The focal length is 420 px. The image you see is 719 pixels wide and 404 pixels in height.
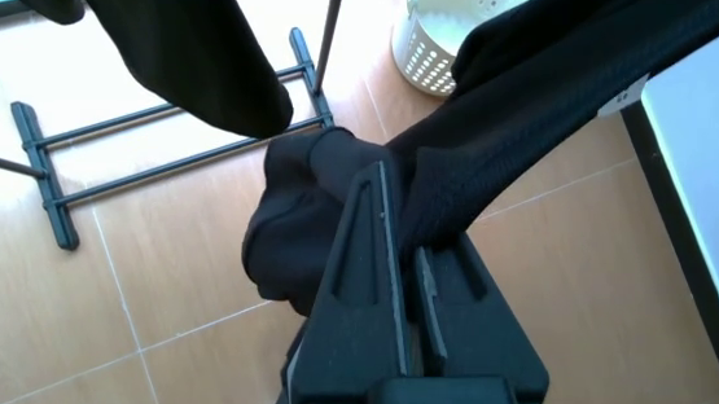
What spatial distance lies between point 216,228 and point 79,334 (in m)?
0.437

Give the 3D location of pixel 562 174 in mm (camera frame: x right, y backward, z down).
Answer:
(688, -1409, -95)

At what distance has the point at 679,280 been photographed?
1453mm

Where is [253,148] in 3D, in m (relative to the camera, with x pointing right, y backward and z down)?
(-0.307, -1.220, -0.158)

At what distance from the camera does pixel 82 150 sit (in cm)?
114.5

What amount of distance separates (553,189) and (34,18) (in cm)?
163.8

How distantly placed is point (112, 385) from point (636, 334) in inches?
63.30

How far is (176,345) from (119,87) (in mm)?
734

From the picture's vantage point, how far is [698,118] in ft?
4.091

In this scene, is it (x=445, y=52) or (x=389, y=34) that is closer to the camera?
(x=445, y=52)

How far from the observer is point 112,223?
1.138 metres

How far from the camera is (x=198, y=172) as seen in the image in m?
1.192

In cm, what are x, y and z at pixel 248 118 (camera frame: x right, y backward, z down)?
(-14.9, -56.2, -11.3)

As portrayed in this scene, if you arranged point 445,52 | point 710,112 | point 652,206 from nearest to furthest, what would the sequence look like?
point 445,52, point 710,112, point 652,206

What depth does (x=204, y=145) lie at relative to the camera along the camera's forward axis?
1.201 m

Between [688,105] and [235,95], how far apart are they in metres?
1.393

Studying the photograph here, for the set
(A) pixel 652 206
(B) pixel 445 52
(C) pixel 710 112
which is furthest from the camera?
(A) pixel 652 206

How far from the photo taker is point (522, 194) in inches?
54.05

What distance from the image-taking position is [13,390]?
41.52 inches

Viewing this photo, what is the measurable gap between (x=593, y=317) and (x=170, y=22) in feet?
4.850

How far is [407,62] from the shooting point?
1.193 metres

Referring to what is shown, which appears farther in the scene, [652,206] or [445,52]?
[652,206]
